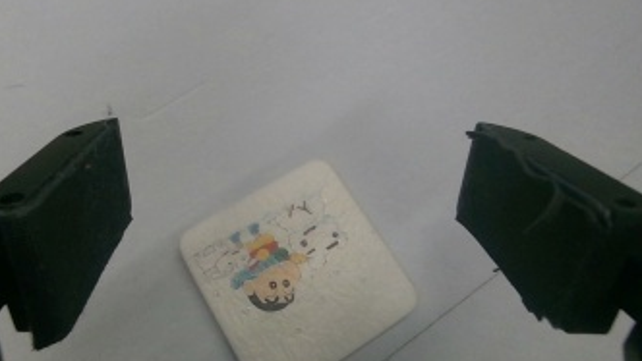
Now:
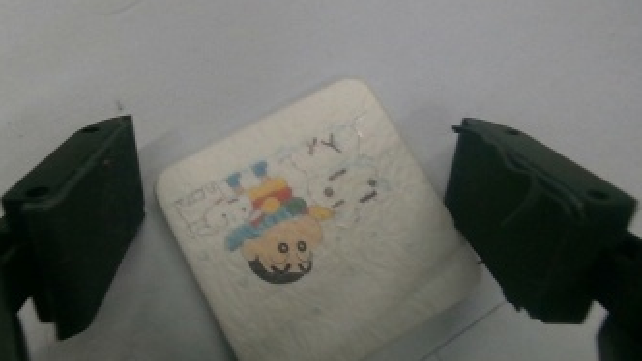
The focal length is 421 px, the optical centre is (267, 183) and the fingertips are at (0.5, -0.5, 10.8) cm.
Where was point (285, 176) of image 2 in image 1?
[272, 233]
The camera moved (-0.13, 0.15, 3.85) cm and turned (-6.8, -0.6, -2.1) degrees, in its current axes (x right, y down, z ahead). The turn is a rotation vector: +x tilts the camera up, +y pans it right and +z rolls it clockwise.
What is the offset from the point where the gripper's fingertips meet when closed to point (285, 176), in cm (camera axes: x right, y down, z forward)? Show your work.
Match in image 1: (272, 233)
Lens distortion: small, but the shift is too small to rely on once the turn is undone
Depth ≈ 9.5 cm
Right of the camera = (x - centre x) × depth / focal length = (285 - 267) × 9.5 / 421 = 0.4 cm
Down from the camera = (y - centre y) × depth / focal length = (176 - 183) × 9.5 / 421 = -0.2 cm
From the fingertips = (right, down, depth) - fingertips = (0.4, -0.2, 9.5) - (0.5, -0.5, 10.8) = (-0.1, 0.3, -1.3) cm
If I closed now, would that point be between the fingertips? yes
